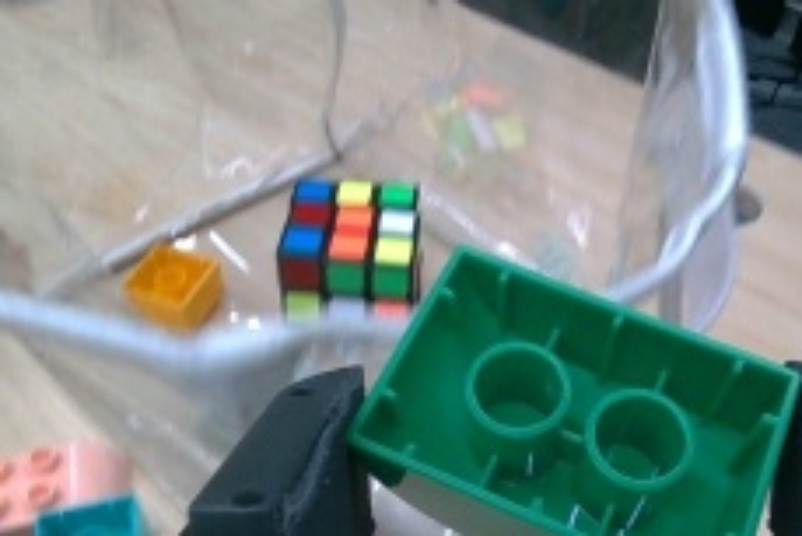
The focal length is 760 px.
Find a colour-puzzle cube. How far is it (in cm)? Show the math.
Location: (348, 253)
Opposite edges: (278, 250), (418, 250)
Size in the image = 418 − 278 = 140 px
True size ≈ 5.6 cm
Depth = focal length × true size / size in the image = 760 × 5.6 / 140 = 30.4 cm
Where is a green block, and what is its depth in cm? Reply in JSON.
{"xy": [520, 359], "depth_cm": 8.9}
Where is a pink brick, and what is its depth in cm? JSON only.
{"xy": [71, 474], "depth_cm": 27.1}
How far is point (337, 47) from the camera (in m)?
0.39
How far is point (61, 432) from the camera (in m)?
0.30
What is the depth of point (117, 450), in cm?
29.6
